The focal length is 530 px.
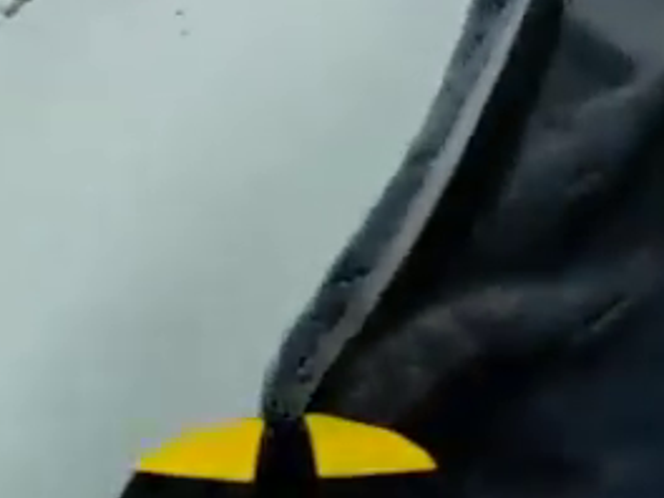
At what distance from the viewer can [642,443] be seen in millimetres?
135

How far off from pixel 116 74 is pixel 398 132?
0.30 m

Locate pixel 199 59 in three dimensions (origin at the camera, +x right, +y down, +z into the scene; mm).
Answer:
(-103, -147, 386)

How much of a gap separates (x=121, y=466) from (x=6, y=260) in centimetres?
20.3

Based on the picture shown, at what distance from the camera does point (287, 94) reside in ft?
1.03

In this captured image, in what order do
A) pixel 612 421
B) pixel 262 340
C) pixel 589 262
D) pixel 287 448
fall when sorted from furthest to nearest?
pixel 262 340 > pixel 589 262 > pixel 612 421 > pixel 287 448

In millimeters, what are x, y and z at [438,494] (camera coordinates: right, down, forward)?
(19, 44, 85)

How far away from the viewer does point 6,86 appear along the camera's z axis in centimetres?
55.2

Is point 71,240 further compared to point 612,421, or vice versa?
point 71,240

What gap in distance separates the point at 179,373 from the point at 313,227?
0.09m

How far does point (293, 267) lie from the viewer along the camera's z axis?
23.8 cm

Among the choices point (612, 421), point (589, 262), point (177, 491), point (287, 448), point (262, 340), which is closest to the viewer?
point (177, 491)

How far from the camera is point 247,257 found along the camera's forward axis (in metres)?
0.25

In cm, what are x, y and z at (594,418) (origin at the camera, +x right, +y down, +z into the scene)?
(8.1, 5.5, 14.5)

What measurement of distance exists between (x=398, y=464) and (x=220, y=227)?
19.4 cm

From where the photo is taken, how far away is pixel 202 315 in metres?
0.24

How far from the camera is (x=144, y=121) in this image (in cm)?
35.9

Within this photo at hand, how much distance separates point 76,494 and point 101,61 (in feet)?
1.34

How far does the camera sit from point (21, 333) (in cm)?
27.8

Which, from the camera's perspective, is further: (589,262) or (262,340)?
(262,340)

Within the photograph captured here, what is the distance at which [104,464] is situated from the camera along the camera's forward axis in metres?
0.21

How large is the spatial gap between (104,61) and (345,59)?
0.28m

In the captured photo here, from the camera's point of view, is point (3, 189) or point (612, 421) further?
point (3, 189)
